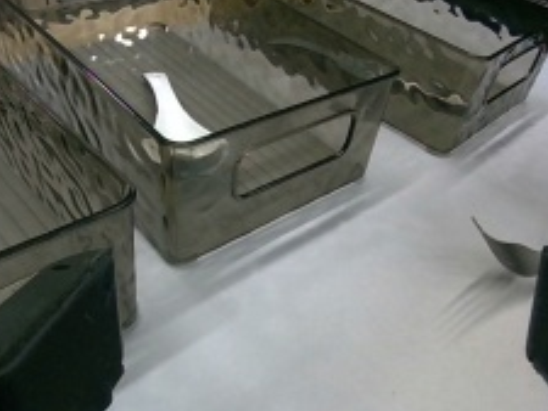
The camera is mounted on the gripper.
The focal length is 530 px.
Q1. Need depth of the fork at (505, 251) from the camera. In millimetres, please. Roughly is fine.
A1. 291 mm

Q2. What is the depth value of the surface at (410, 81) (millimetres)? Roughly is fine.
A2. 371 mm

Q3. Estimate the true distance between the fork at (505, 251) and the surface at (442, 6). In millimetres, please. Roughly is fine.
A3. 289 mm

Q4. What's the z-distance of the surface at (303, 380) from the camera (millimetres)? Roughly is fine.
A4. 230 mm

Q5. the depth at the surface at (442, 6) (millimetres)? Roughly is fine.
A5. 491 mm

